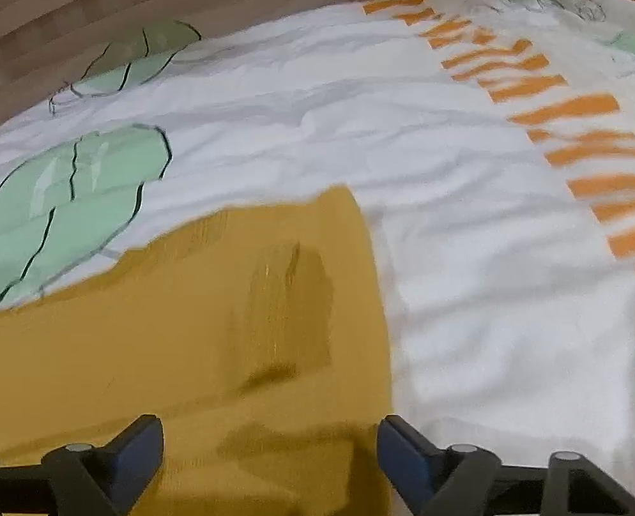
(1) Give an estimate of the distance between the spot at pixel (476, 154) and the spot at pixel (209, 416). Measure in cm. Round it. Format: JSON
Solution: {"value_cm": 22}
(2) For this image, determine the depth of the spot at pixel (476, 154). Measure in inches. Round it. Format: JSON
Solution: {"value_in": 11}
